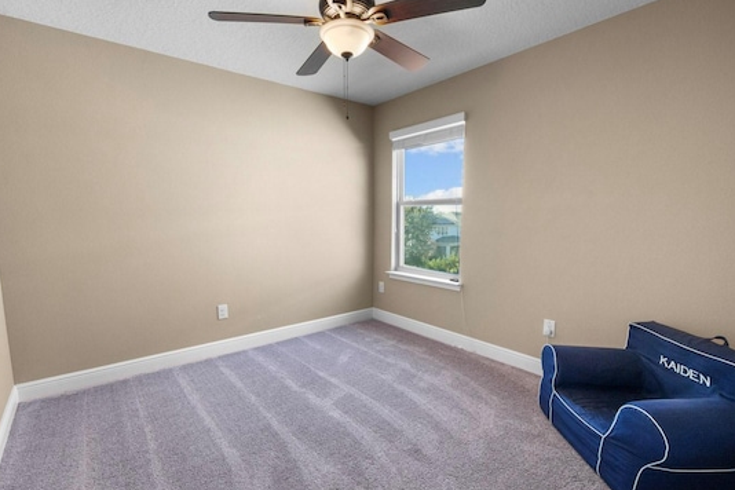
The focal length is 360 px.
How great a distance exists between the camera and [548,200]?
280 cm

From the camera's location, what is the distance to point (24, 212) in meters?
2.31

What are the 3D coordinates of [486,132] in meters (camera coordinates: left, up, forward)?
(-1.01, 0.95, 3.16)

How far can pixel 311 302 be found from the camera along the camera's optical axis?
151 inches

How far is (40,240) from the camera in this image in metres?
2.37

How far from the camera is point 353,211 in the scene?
4.14 meters

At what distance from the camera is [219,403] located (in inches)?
92.8

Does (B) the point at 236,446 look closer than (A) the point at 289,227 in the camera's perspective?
Yes

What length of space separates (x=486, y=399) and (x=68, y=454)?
2.49 meters

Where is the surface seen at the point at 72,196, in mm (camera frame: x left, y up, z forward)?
(2077, 338, 2478)

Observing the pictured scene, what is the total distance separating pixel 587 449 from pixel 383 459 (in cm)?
102

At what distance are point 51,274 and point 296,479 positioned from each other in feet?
7.19

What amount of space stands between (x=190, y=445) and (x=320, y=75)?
3006 millimetres

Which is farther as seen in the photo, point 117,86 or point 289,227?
point 289,227

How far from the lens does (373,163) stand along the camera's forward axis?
429 cm

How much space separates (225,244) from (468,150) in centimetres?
235

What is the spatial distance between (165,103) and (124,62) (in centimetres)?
36

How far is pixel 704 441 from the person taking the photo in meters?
1.47

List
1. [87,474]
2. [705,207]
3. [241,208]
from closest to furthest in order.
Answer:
[87,474]
[705,207]
[241,208]

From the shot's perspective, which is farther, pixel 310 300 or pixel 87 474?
pixel 310 300

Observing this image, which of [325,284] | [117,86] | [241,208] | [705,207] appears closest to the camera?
[705,207]

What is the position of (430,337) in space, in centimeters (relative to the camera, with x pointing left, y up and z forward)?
(-64, -96, 368)

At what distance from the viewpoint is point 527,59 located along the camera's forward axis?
9.39 ft
